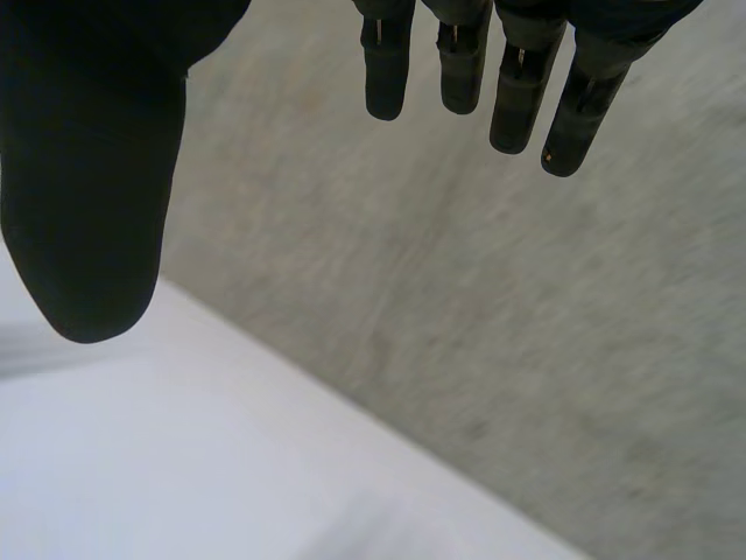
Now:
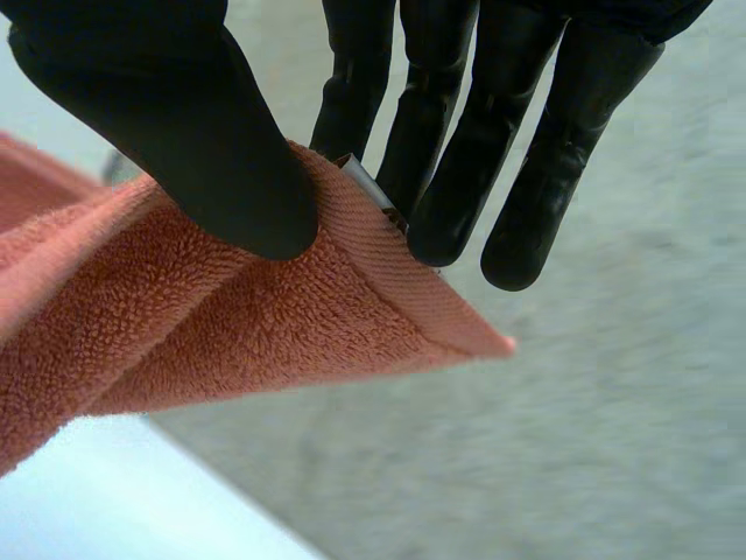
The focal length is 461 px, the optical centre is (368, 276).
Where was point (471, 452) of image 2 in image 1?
[533, 335]
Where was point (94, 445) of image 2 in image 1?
[190, 339]
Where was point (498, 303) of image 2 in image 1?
[560, 193]
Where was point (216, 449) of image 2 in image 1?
[293, 345]
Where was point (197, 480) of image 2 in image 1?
[280, 369]
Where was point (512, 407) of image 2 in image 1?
[574, 292]
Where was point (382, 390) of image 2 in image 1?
[446, 283]
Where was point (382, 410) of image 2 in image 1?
[447, 301]
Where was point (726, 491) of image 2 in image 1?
out of view
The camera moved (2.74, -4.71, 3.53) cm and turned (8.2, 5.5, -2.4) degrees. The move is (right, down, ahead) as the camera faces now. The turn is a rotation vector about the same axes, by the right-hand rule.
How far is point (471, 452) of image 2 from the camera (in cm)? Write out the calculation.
In image 1: (533, 335)
Lens distortion: small
With the camera's turn undone = (533, 335) rotated by (-8.2, -5.5, 2.4) degrees = (485, 407)
Shift in y = 407 - 452 = -45 px
Pixels from centre = 407 - 276 = 131 px
Depth = (focal length * move down - pixels from centre * move ahead) / shift = (461 * (-4.71) - 131 * 3.53) / (-45) = (-2171.31 - 462.43) / (-45) = -2633.74 / (-45) = 58.5 cm
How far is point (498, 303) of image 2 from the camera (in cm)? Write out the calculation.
In image 1: (560, 193)
Lens distortion: small
With the camera's turn undone = (560, 193) rotated by (-8.2, -5.5, 2.4) degrees = (509, 268)
Shift in y = 268 - 303 = -35 px
Pixels from centre = 268 - 276 = -8 px
Depth = (focal length * move down - pixels from centre * move ahead) / shift = (461 * (-4.71) - (-8) * 3.53) / (-35) = (-2171.31 - (-28.24)) / (-35) = -2143.07 / (-35) = 61.2 cm
